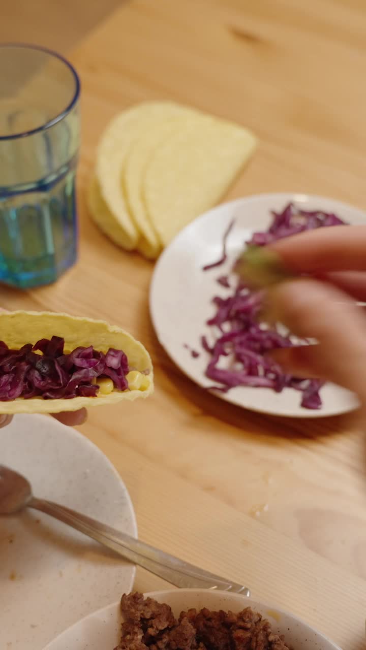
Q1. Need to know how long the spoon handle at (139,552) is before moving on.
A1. 0.120 meters or so.

